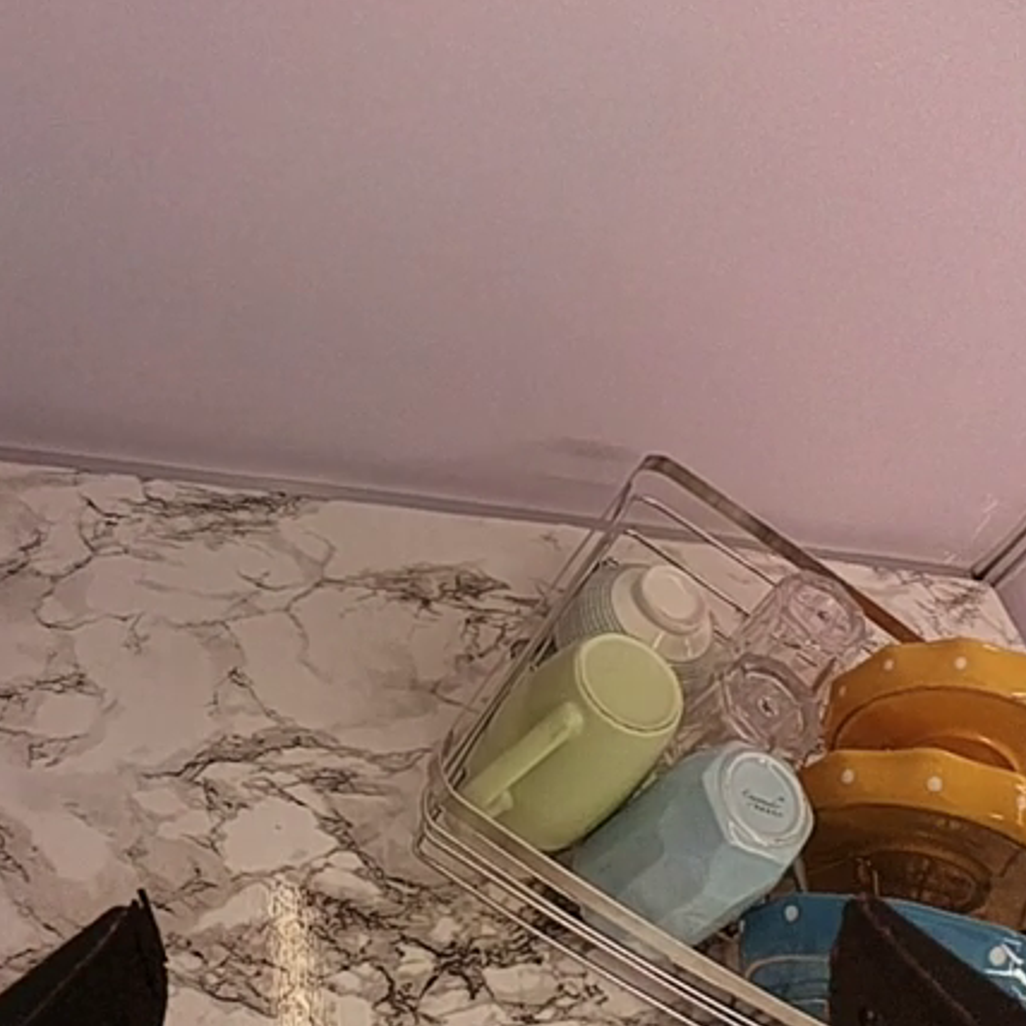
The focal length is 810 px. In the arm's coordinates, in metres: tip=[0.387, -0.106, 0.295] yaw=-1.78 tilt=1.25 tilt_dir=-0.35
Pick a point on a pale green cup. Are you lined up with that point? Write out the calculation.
Pale green cup: pixel (586, 725)
Going straight down, the gripper lands: below the image
Offset right in the image ≈ 0.111 m
Offset up in the image ≈ 0.157 m
Image right, in the arm's axes = (cos(yaw), sin(yaw)) = (cos(-1.78), sin(-1.78)) = (-0.208, -0.978)
Image up, in the arm's axes = (-sin(yaw), cos(yaw)) = (0.978, -0.208)
Move = offset right · image right + offset up · image up = 0.111 · (-0.208, -0.978) + 0.157 · (0.978, -0.208) = (0.130, -0.141) m
New position = tip + move = (0.387, -0.106) + (0.130, -0.141) = (0.517, -0.247) m
Distance to move = √(0.130² + (-0.141)²) = 0.192 m
Lined up (within 0.02 m)? 0.192 ≥ 0.02, so no
